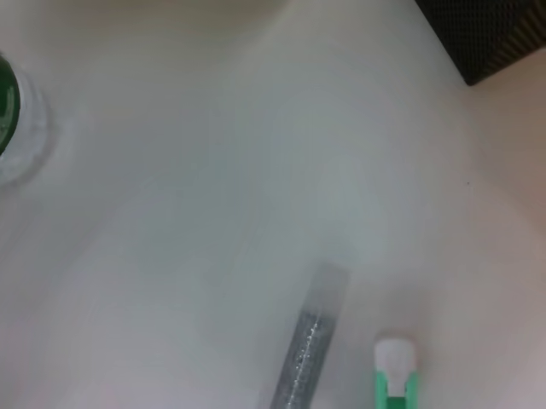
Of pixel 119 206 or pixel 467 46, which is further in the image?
pixel 119 206

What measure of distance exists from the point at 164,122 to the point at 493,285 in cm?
15.1

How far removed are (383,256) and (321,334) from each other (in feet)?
0.131

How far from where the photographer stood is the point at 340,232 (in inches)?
8.31

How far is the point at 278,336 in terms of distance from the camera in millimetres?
208

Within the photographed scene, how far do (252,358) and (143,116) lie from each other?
0.372 feet

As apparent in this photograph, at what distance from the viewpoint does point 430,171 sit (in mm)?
210

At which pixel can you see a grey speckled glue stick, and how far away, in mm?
(307,353), 199 mm

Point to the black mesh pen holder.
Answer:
(496, 33)

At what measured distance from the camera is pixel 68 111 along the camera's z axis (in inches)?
9.10

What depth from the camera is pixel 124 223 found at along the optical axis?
221mm

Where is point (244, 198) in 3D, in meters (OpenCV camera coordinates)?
(-0.014, -0.003, 0.217)

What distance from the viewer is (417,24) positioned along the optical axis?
21.9cm

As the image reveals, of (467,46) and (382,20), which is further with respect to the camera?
(382,20)

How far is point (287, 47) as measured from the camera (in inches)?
8.82

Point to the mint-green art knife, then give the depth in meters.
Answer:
(395, 378), 0.194 meters

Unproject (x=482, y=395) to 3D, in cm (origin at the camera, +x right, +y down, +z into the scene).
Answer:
(7.7, 7.2, 19.6)

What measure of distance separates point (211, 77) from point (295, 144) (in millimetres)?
48

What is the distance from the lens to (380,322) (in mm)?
204
